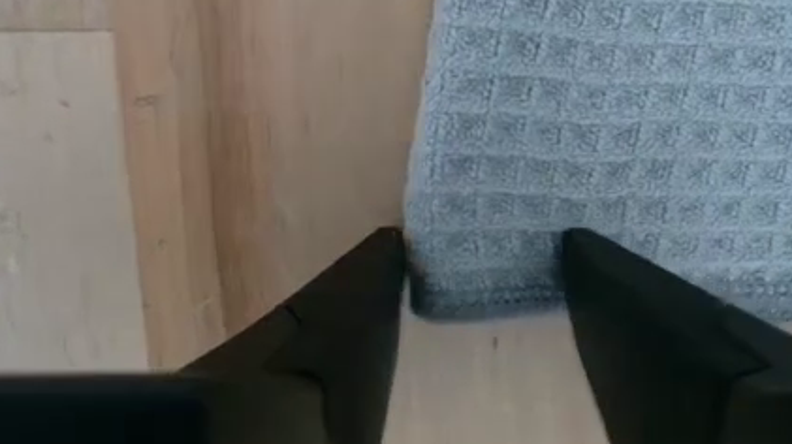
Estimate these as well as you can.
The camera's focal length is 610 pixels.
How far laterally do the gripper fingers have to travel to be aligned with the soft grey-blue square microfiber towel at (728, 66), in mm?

I'd say 40 mm to the right.

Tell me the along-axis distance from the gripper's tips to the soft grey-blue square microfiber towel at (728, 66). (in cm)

The soft grey-blue square microfiber towel at (728, 66) is 0.5 cm ahead.

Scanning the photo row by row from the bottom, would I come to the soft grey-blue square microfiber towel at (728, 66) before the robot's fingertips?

No.

